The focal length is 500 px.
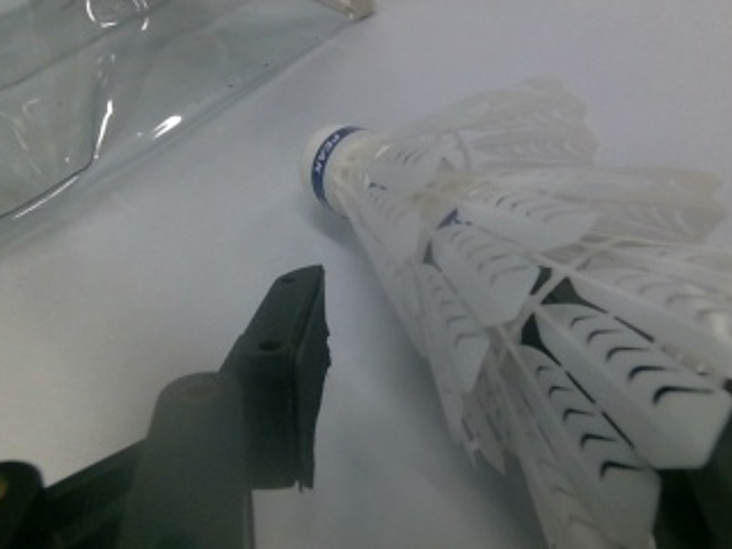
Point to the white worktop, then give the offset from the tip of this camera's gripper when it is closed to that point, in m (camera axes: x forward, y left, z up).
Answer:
(104, 332), offset (0.036, 0.089, -0.011)

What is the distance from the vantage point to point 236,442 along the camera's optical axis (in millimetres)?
61

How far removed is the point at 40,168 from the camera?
202mm

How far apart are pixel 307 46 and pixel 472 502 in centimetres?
19.1

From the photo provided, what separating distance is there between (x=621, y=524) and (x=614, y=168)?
0.112 meters

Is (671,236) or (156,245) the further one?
(156,245)

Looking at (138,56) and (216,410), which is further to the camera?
(138,56)

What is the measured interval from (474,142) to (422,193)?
75mm

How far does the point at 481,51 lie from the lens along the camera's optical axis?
191 mm

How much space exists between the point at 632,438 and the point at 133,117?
21.8 centimetres

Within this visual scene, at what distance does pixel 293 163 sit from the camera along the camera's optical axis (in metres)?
0.174

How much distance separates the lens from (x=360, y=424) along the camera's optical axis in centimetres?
11.7

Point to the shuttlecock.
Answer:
(504, 284)

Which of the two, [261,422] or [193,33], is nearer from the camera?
[261,422]

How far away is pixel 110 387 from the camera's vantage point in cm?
13.7

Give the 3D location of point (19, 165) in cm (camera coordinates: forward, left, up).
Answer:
(20.5, 14.1, 4.4)

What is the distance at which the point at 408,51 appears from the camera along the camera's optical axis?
20.1 centimetres

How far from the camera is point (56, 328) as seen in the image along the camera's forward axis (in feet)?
0.502

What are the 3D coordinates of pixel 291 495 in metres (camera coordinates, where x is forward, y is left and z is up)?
(0.111, 0.016, -0.049)
